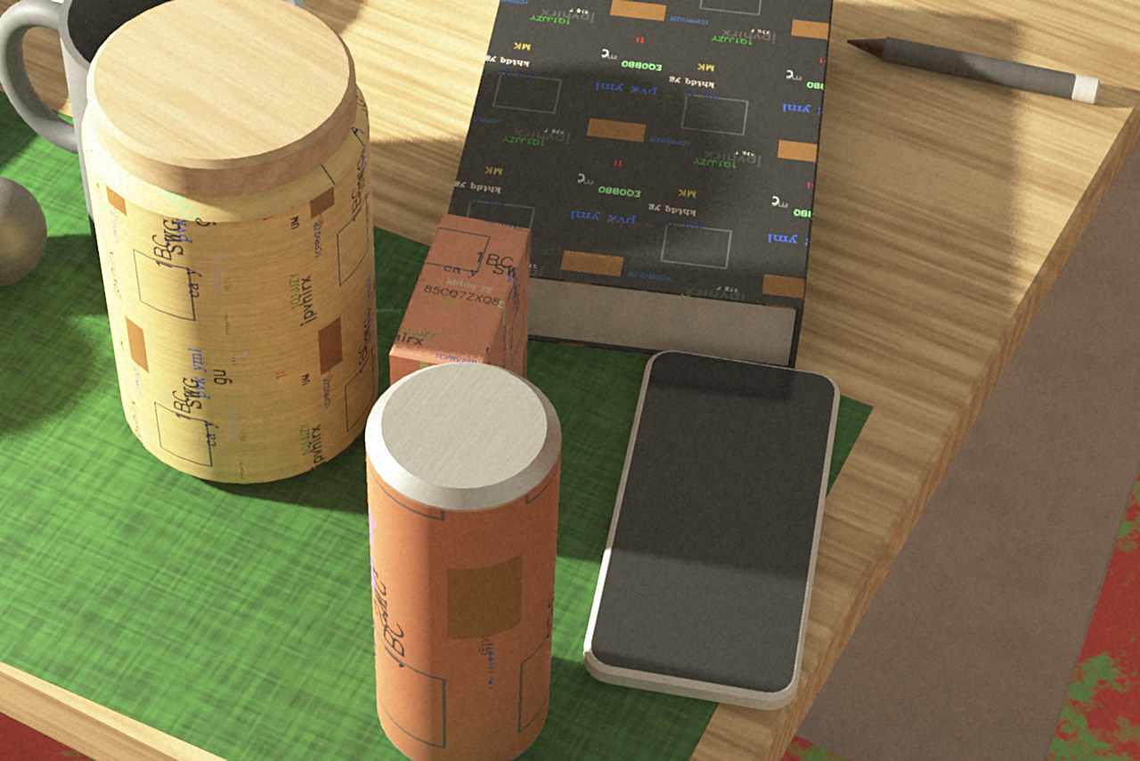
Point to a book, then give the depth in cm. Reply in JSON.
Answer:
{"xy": [655, 168], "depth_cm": 87.2}

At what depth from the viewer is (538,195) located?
0.860m

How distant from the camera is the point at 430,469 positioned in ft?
2.102

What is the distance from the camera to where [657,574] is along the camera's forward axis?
0.778 meters

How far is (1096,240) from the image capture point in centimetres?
139.2

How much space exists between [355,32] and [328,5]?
20mm

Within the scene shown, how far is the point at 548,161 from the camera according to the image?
2.863ft

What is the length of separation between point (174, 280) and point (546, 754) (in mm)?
184

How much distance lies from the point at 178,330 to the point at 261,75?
0.085m

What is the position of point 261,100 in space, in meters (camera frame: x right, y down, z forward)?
(-0.092, -0.083, 0.719)

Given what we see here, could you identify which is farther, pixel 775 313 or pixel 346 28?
pixel 346 28

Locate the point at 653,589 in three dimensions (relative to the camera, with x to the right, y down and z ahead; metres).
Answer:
(0.027, 0.067, 0.774)

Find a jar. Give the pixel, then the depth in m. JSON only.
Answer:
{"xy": [235, 235], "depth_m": 0.717}

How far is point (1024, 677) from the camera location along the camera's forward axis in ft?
5.532

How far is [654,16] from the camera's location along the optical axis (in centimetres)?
93.0

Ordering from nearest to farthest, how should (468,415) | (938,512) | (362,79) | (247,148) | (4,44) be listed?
(468,415)
(247,148)
(4,44)
(362,79)
(938,512)

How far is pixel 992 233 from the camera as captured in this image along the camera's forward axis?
903mm

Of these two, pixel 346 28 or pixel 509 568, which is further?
pixel 346 28

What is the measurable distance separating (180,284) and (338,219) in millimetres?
52
